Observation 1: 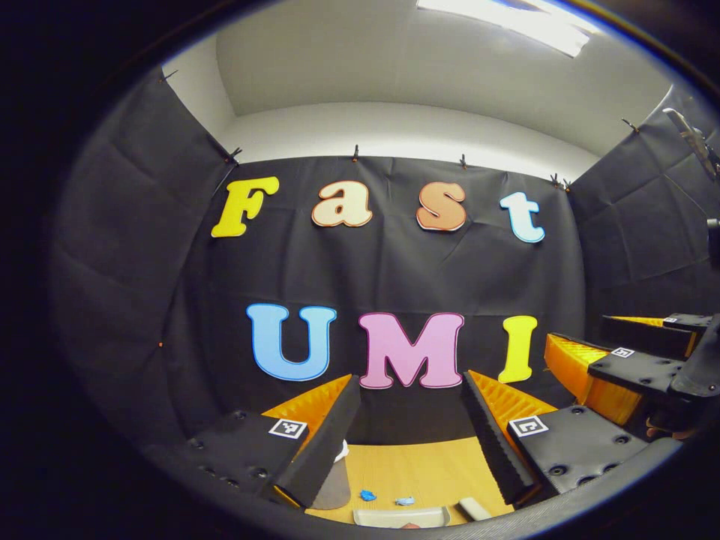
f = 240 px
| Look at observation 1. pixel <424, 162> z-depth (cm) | 102 |
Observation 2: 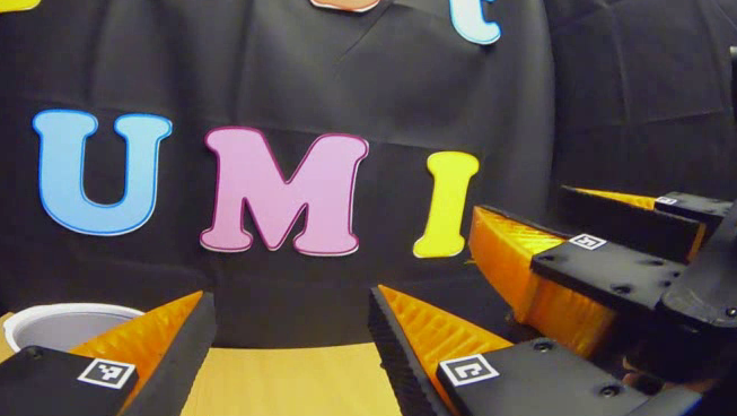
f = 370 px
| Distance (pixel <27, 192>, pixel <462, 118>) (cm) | 118 |
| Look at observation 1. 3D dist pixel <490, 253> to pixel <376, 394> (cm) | 77 |
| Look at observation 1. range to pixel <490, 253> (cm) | 86 |
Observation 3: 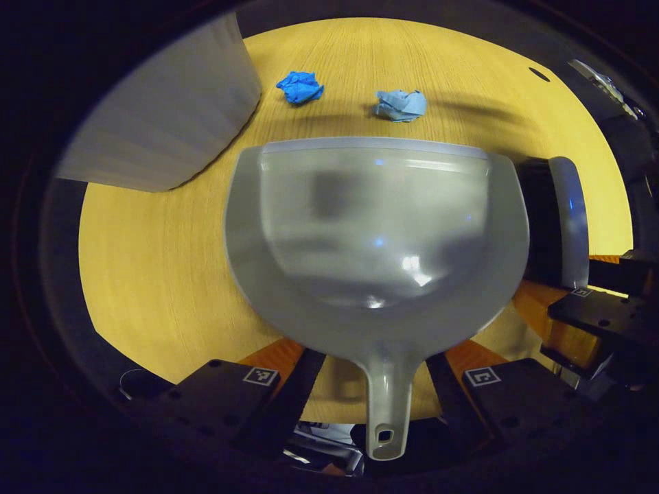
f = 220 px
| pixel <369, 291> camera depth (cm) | 14 |
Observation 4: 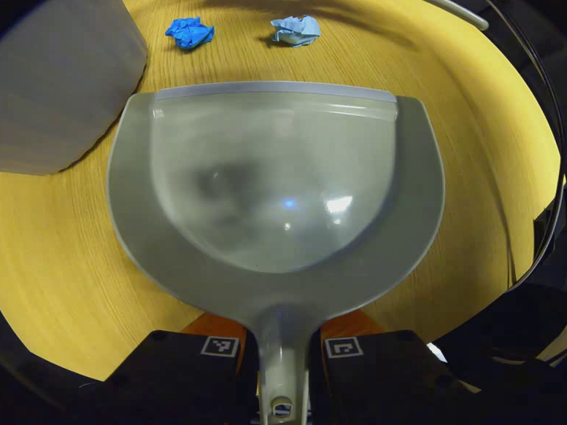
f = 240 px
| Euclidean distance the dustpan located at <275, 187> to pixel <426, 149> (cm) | 11 |
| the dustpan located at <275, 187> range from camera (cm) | 14 |
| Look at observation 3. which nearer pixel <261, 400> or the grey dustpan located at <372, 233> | pixel <261, 400> |
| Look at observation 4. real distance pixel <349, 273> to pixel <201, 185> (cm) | 11 |
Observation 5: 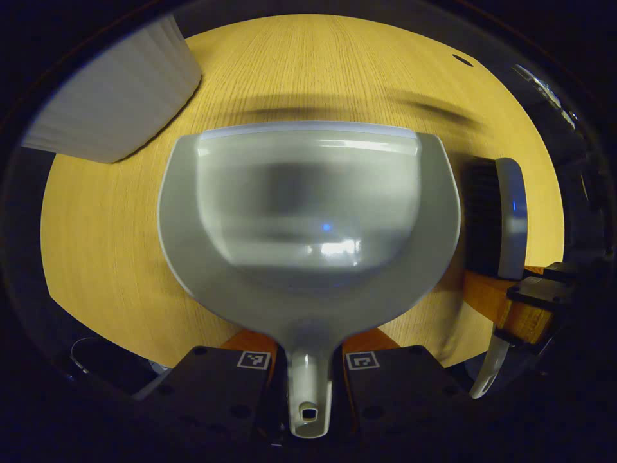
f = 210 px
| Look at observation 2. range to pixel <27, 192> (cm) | 60 |
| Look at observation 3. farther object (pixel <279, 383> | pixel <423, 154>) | pixel <423, 154> |
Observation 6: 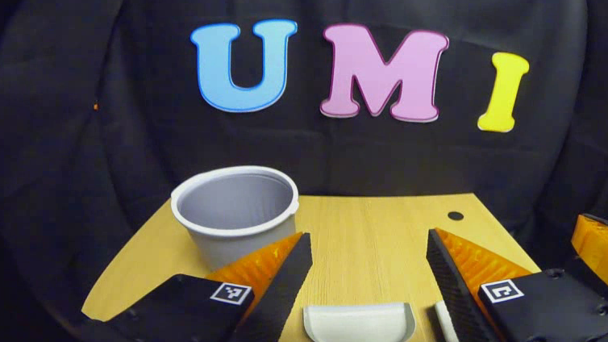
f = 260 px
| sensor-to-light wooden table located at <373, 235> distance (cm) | 56 |
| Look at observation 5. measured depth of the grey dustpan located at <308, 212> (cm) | 14 |
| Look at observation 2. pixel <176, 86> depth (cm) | 70 |
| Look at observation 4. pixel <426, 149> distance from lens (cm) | 13 |
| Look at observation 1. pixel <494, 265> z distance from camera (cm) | 85 |
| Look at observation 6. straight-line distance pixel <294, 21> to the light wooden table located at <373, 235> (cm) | 57 |
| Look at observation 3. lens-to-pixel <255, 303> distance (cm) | 12 |
